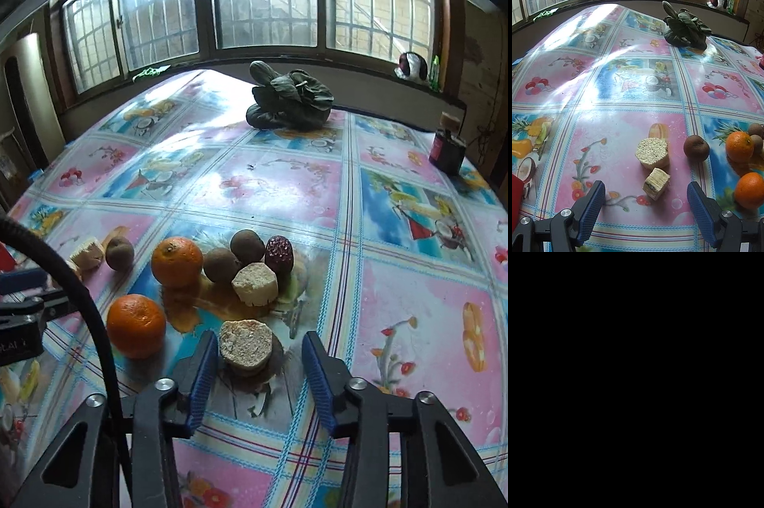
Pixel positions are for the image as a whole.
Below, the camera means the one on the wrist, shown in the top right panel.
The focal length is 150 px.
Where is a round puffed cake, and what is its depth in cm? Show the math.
Position in the image: (653, 153)
Edge pixels: (635, 155), (668, 152)
Apparent size = √((668 − 635)² + (155 − 152)²) = 33 px
Physical size ≈ 2.8 cm
Depth = focal length × physical size ÷ apparent size = 150 × 2.8 ÷ 33 = 12.7 cm
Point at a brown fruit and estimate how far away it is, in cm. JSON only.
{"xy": [696, 148], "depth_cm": 12.7}
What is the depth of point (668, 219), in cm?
11.3
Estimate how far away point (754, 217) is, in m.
0.111
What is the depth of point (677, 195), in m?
0.124
